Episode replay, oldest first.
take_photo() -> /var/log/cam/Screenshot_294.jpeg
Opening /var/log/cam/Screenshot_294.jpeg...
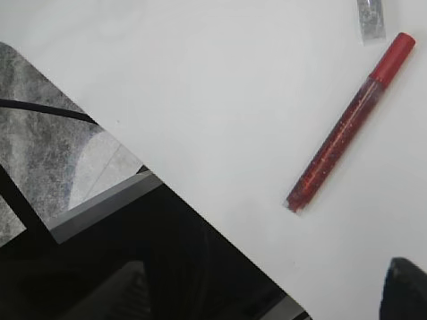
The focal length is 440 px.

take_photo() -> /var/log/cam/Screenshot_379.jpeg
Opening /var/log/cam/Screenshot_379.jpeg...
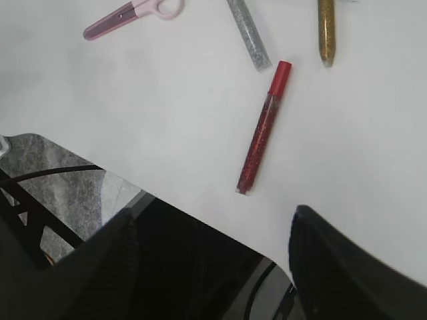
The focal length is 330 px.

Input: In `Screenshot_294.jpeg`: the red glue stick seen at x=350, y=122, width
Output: Approximately 0.5 inches.
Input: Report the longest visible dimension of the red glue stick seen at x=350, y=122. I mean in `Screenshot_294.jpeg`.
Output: Approximately 5.1 inches.
